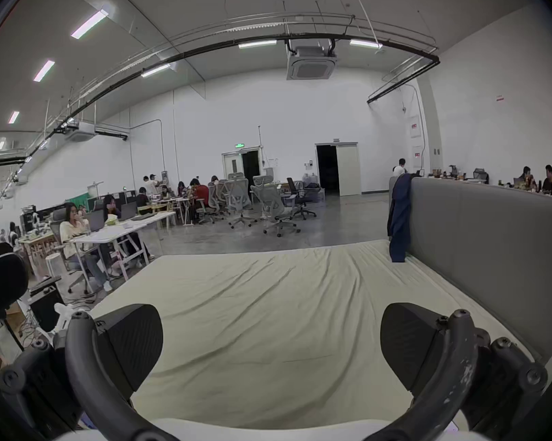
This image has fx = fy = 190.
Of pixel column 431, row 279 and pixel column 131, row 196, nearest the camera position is pixel column 431, row 279.
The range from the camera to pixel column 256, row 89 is 21 ft.
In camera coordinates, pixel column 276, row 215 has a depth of 11 ft.
